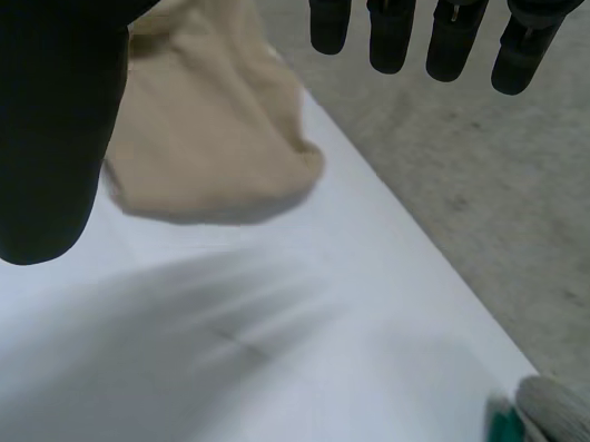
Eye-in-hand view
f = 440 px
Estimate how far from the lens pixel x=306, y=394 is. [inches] 11.1
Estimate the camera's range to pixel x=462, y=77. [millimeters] 665
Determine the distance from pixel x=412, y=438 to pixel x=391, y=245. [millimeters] 275
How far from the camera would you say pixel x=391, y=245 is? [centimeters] 56.1
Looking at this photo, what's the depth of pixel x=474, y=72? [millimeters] 655
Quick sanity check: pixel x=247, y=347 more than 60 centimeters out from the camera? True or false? false
